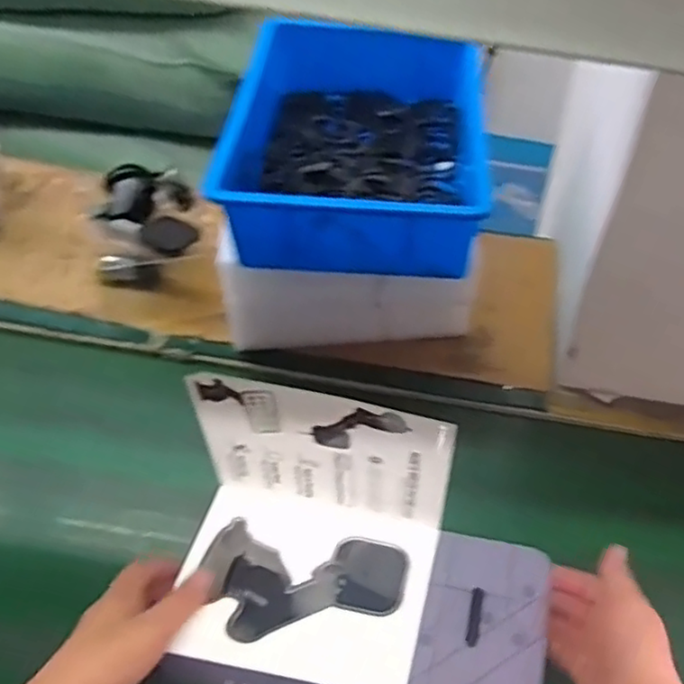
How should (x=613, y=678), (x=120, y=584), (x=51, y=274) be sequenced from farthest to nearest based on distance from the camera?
(x=51, y=274) → (x=120, y=584) → (x=613, y=678)

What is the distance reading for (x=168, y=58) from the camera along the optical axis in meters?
1.848

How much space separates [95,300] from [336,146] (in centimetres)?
34.3

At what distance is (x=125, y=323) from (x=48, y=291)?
0.128 metres

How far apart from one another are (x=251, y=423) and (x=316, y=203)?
0.265 meters

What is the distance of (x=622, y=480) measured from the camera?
1217 mm

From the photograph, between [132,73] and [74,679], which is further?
[132,73]

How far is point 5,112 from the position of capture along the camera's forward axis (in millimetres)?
1931

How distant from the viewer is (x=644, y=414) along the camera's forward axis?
0.731 m

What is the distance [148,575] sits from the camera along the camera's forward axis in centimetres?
52.9

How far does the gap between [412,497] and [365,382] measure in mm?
273

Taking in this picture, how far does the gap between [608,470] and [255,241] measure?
0.882m

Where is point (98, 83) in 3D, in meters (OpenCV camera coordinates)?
(-0.600, -0.636, 1.946)

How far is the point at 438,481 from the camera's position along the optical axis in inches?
19.50

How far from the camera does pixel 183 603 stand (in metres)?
0.492

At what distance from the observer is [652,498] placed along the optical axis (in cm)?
116.9

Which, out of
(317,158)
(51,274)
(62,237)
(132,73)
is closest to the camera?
(317,158)

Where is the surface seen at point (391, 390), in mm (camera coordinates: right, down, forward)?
(63, 62, 781)

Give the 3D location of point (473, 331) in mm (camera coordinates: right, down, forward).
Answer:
(167, -10, 814)

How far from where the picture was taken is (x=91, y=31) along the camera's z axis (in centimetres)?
181.1

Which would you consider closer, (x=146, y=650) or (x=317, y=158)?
(x=146, y=650)

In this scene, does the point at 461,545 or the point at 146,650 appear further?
the point at 461,545

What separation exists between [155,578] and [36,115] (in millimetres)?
1696
